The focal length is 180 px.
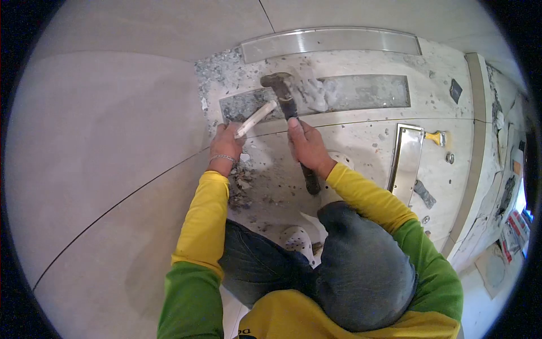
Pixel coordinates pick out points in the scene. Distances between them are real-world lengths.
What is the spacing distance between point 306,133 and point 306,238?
0.419 m

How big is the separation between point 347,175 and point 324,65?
32.2 cm

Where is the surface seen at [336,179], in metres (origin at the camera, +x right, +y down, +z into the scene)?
(0.132, 0.017, 0.339)

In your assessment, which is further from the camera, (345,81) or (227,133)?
(345,81)

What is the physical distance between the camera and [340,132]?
1.557 feet

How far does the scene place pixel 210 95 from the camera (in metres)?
0.496

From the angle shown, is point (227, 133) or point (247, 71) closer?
point (227, 133)

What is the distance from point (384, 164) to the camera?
0.479 meters

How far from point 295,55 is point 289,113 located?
238 mm

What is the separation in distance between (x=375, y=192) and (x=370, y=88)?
33.8 centimetres

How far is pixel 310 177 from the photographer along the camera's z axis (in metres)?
0.433

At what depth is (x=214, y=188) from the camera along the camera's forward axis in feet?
1.090

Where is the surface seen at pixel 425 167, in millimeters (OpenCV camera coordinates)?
(561, -13, 455)

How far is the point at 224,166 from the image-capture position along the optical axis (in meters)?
0.371

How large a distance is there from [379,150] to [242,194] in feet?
1.582

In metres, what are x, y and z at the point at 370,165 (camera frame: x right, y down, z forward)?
(0.309, -0.017, 0.491)

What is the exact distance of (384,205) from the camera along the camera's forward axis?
29.0 centimetres

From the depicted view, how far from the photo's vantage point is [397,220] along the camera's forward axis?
270 mm

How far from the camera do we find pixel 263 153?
0.542m

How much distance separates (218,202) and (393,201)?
0.357m
